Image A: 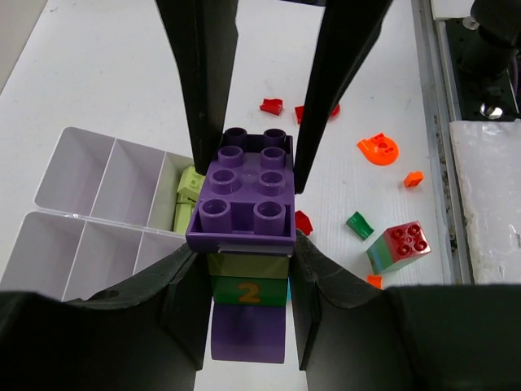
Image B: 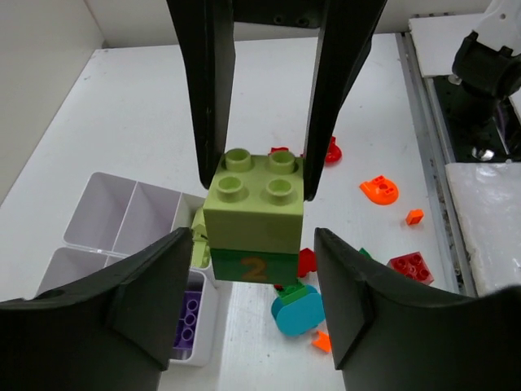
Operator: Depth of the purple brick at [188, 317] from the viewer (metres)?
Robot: 0.366m or so.
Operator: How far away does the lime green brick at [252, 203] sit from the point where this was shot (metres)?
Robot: I'd estimate 0.102m.
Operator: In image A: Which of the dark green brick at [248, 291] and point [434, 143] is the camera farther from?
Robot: I'd go with point [434, 143].
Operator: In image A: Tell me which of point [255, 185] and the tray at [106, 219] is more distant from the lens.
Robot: The tray at [106, 219] is farther.
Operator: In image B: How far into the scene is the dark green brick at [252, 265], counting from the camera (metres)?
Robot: That's 0.116m.
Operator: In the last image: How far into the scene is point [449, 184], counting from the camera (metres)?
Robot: 0.463m.
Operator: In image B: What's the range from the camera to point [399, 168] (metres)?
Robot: 0.489m from the camera.
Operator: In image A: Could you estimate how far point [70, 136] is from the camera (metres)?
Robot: That's 0.342m.
